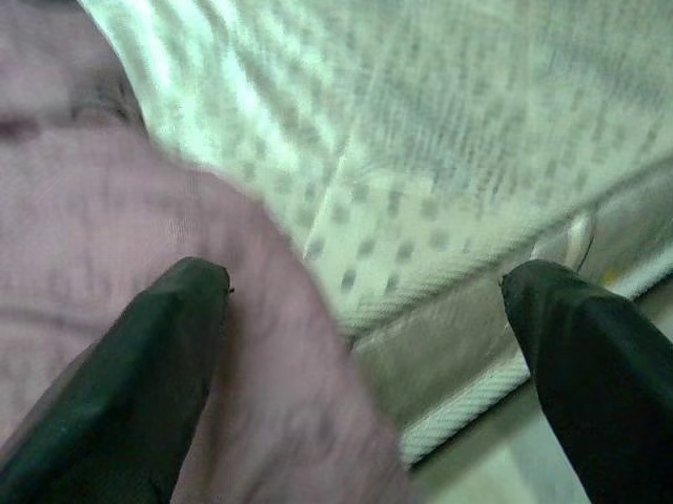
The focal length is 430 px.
the spot at (462, 319) distance to camera: 0.20m
the spot at (388, 175) distance to camera: 0.22m
the spot at (348, 231) distance to camera: 0.19m
3D distance between the spot at (527, 197) and the spot at (348, 231): 0.10m
range the spot at (311, 67) to the spot at (388, 175): 0.10m
the spot at (257, 50) depth: 0.27m
